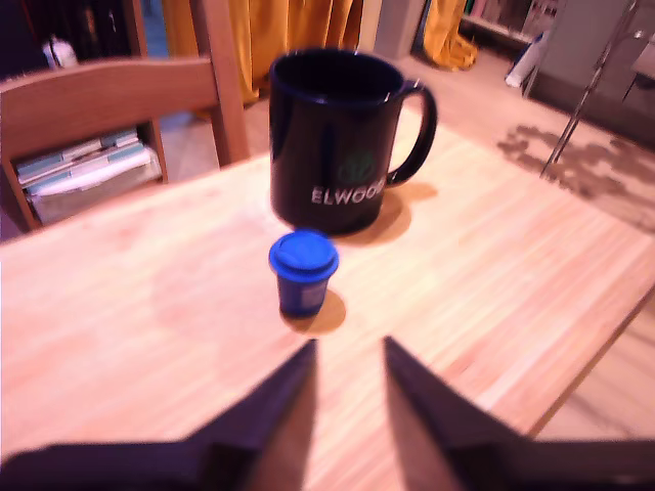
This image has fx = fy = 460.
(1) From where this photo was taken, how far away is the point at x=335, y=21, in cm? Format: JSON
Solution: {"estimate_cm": 173.7}
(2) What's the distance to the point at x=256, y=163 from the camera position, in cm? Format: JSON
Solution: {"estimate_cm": 36.5}
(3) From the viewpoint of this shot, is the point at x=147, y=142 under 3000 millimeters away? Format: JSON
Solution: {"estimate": true}
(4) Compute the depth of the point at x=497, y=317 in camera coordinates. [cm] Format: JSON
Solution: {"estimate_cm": 27.2}
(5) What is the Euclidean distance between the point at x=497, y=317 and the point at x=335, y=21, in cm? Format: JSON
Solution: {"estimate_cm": 171.8}
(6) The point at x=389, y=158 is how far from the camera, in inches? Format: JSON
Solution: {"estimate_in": 11.7}
